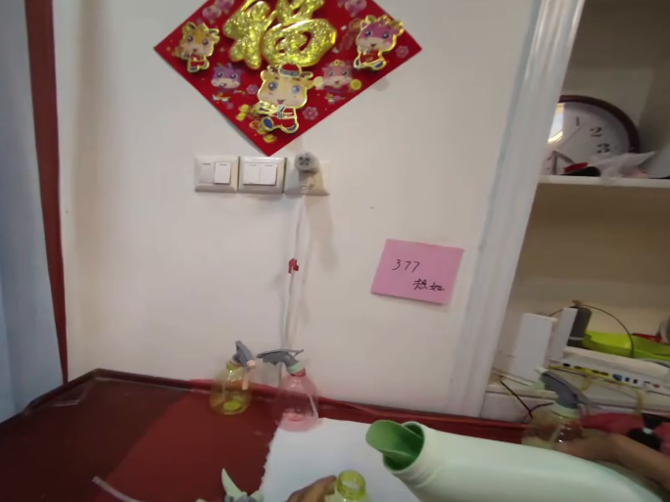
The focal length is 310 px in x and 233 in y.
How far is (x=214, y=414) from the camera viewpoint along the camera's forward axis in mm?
507

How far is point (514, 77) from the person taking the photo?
22.56 inches

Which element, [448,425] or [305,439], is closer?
[305,439]

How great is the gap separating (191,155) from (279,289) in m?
0.37

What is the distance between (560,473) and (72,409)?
72.9 cm

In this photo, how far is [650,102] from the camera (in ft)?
3.02

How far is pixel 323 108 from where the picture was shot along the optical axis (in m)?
0.57

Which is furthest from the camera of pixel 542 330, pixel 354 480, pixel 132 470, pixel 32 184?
pixel 542 330

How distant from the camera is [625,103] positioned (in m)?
1.40

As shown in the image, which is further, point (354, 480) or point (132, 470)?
point (132, 470)

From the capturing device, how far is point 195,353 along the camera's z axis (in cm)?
59.3

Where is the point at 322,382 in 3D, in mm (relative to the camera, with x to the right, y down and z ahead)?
(-28, 360, 610)

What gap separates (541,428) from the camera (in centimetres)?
51.8

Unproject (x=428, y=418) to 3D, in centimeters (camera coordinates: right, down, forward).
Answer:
(17.9, 42.9, 58.8)

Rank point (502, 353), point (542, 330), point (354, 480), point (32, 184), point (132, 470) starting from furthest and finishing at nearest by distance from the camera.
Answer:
point (502, 353) > point (542, 330) > point (32, 184) > point (132, 470) > point (354, 480)

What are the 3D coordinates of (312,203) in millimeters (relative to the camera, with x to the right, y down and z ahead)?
(-44, -115, 580)

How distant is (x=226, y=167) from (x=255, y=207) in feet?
0.35

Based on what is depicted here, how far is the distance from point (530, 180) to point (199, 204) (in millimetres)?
579

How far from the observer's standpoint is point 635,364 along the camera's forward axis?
0.77 meters

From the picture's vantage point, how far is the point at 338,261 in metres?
0.59

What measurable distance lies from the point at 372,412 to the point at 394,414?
44 millimetres

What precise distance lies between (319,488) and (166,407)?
0.40m

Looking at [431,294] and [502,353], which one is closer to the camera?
[431,294]
